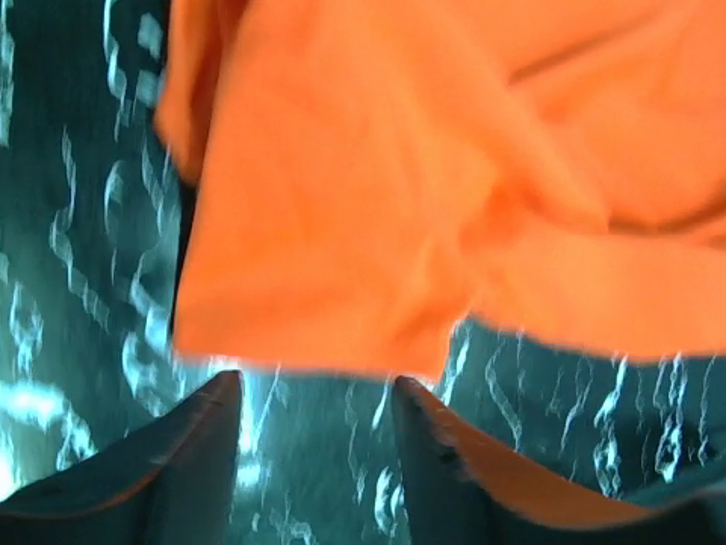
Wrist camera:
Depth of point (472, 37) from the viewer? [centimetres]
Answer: 30.7 centimetres
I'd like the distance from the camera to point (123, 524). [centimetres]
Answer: 6.1 centimetres
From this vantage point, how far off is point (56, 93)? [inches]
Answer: 9.5 inches
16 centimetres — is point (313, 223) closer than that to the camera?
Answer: no
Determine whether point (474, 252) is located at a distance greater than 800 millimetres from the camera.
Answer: no
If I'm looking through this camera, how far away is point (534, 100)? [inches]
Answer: 13.1 inches
